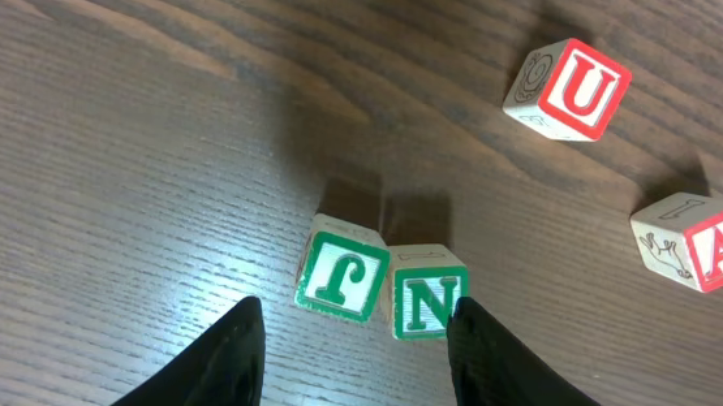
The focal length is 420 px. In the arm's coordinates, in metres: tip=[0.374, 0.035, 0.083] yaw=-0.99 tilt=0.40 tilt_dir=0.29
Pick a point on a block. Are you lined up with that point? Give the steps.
Block: pixel (572, 82)
Where the gripper would land: (329, 251)
Gap right in the image ≈ 0.092 m
Gap up in the image ≈ 0.064 m
Image right, in the arm's axes = (cos(yaw), sin(yaw)) = (cos(-0.99), sin(-0.99)) = (0.549, -0.836)
Image up, in the arm's axes = (-sin(yaw), cos(yaw)) = (0.836, 0.549)
Move = gap right * image right + gap up * image up = 0.092 * (0.549, -0.836) + 0.064 * (0.836, 0.549) = (0.104, -0.042) m
Target = tip + move = (0.374, 0.035) + (0.104, -0.042) = (0.478, -0.007) m
Distance to move = sqrt(0.104^2 + (-0.042)^2) = 0.112 m
Lined up (within 0.02 m)? 0.112 >= 0.02, so no
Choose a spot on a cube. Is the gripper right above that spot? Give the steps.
Cube: pixel (343, 268)
Where the gripper would land: (329, 251)
Gap right in the image ≈ 0.004 m
Gap up in the image ≈ -0.006 m
Image right, in the arm's axes = (cos(yaw), sin(yaw)) = (cos(-0.99), sin(-0.99)) = (0.549, -0.836)
Image up, in the arm's axes = (-sin(yaw), cos(yaw)) = (0.836, 0.549)
Move = gap right * image right + gap up * image up = 0.004 * (0.549, -0.836) + (-0.006) * (0.836, 0.549) = (-0.003, -0.007) m
Target = tip + move = (0.374, 0.035) + (-0.003, -0.007) = (0.371, 0.028) m
Distance to move = sqrt((-0.003)^2 + (-0.007)^2) = 0.008 m
Lined up (within 0.02 m)? 0.008 < 0.02, so yes
